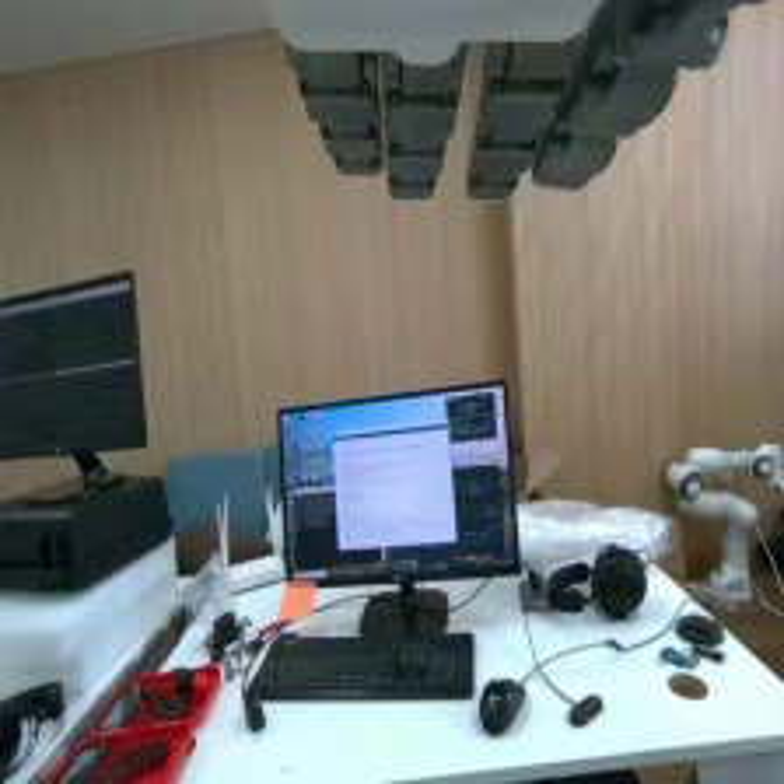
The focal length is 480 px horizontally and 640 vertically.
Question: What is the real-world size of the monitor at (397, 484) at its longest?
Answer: 0.537 metres

